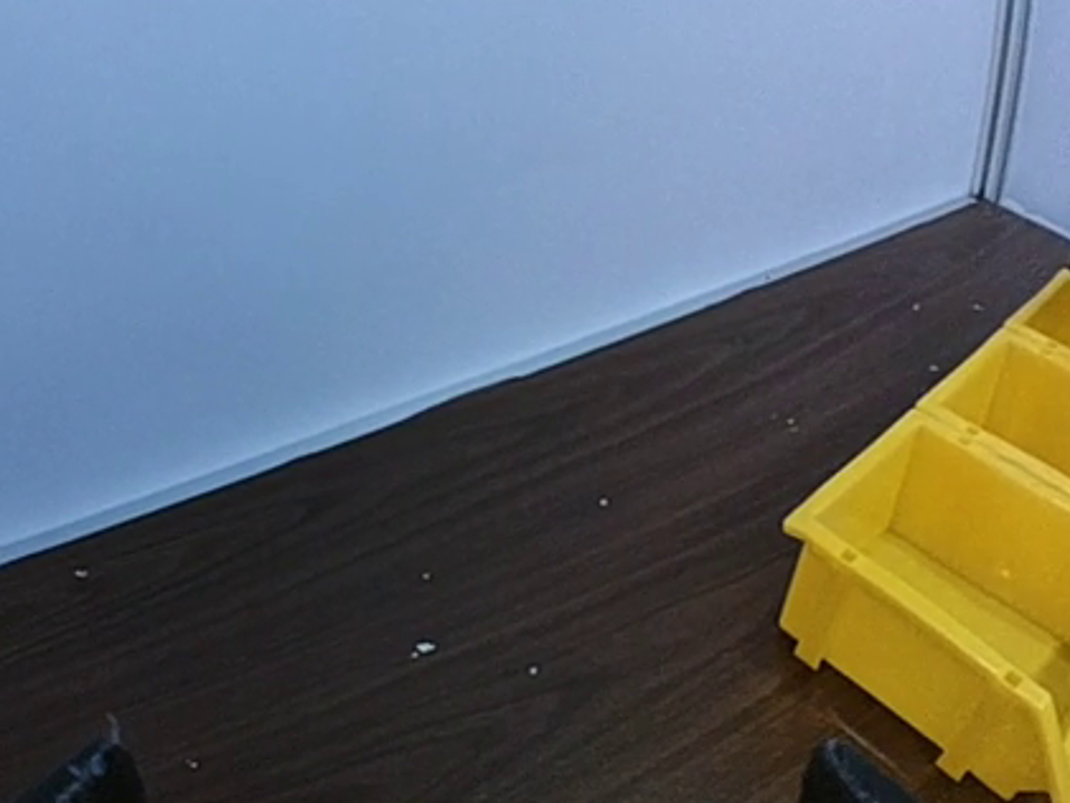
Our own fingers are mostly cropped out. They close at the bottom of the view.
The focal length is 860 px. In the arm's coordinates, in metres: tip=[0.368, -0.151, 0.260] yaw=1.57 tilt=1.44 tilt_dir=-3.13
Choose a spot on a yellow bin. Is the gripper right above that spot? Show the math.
Yellow bin: at (995, 570)
Spot straight below the gripper: below the picture
Offset right in the picture ≈ 0.249 m
Offset up in the picture ≈ 0.211 m
Picture right, in the arm's axes = (cos(yaw), sin(yaw)) = (cos(1.57), sin(1.57)) = (0.001, 1.000)
Picture up, in the arm's axes = (-sin(yaw), cos(yaw)) = (-1.000, 0.001)
Move = offset right * picture right + offset up * picture up = 0.249 * (0.001, 1.000) + 0.211 * (-1.000, 0.001) = (-0.211, 0.249) m
Target = tip + move = (0.368, -0.151) + (-0.211, 0.249) = (0.157, 0.098) m
Distance to move = sqrt((-0.211)^2 + 0.249^2) = 0.326 m
Lined up (within 0.02 m)? 0.326 >= 0.02, so no
